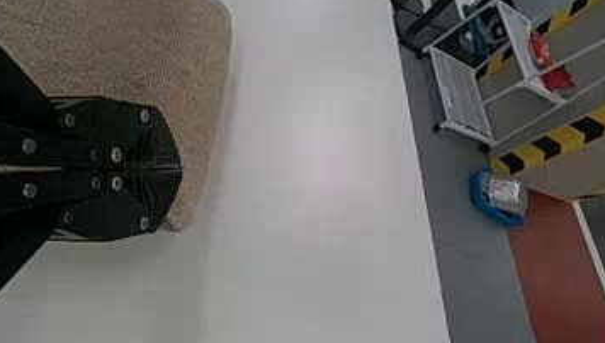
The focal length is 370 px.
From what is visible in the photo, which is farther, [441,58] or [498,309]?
[441,58]

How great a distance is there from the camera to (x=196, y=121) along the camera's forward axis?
248 mm

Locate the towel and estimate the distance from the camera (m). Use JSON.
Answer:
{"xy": [121, 41], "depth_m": 0.243}

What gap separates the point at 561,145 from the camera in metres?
1.792

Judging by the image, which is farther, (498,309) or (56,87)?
(498,309)

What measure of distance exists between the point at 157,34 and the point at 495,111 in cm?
221.5

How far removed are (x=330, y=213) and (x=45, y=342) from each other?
0.206m

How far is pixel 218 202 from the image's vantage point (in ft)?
0.870

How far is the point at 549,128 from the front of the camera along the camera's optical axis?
182.3cm

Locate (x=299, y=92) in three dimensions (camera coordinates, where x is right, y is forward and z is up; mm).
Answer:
(-3, 354, 76)

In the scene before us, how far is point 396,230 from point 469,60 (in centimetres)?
248.3

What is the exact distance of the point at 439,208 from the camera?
171.2cm

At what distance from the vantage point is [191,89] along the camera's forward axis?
250 mm

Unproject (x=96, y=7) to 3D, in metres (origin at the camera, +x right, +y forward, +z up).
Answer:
(-0.137, 0.243, 0.109)

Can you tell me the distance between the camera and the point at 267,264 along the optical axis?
0.870ft

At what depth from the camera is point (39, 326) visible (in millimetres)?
188

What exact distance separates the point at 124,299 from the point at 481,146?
2.238 meters

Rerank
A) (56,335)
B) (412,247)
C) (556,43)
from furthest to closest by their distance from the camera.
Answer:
(556,43)
(412,247)
(56,335)
